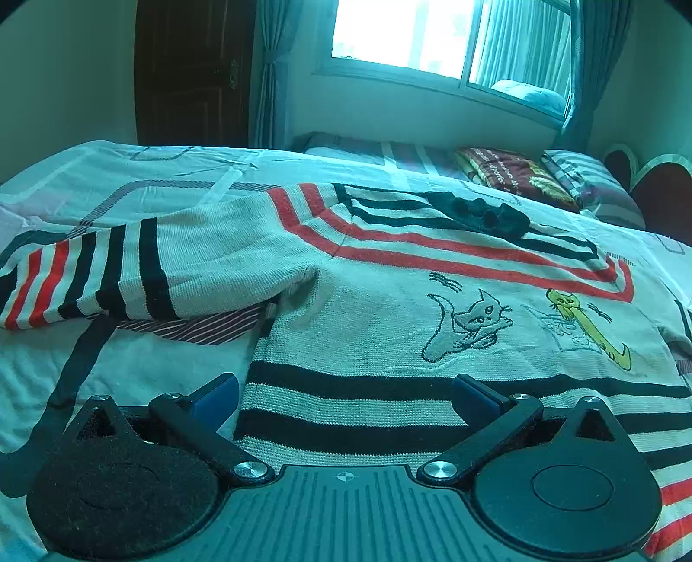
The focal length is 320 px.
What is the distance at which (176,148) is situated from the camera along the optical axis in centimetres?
47.7

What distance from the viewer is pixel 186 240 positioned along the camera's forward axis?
27.9cm

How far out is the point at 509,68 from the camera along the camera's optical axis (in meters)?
1.78

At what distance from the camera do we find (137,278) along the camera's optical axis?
0.678 ft

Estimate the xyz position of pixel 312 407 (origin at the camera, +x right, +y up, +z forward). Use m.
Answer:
(-0.019, -0.060, 0.175)

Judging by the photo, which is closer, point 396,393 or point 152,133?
point 396,393

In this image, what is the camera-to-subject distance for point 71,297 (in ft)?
0.64

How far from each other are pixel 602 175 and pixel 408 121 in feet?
3.90

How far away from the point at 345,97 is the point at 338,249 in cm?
172.9

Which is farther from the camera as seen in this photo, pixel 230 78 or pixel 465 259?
pixel 230 78

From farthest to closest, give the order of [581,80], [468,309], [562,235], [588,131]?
[588,131] > [581,80] > [562,235] > [468,309]

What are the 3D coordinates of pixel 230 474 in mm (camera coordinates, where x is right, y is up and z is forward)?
(-26, -39, 62)

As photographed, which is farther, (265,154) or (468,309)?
(265,154)

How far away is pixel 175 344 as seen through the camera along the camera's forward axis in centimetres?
19.7

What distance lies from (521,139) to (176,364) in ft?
7.38

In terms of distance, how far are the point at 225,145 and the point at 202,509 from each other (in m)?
2.12

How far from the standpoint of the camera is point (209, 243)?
0.910 ft

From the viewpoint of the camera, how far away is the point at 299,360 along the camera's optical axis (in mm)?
196

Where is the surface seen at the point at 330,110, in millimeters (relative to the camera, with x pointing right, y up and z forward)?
(-97, 1107, 1653)

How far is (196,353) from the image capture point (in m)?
0.20

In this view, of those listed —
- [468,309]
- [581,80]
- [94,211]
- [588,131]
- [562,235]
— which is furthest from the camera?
[588,131]

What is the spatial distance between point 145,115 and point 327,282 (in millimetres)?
2225

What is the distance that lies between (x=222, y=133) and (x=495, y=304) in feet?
6.57
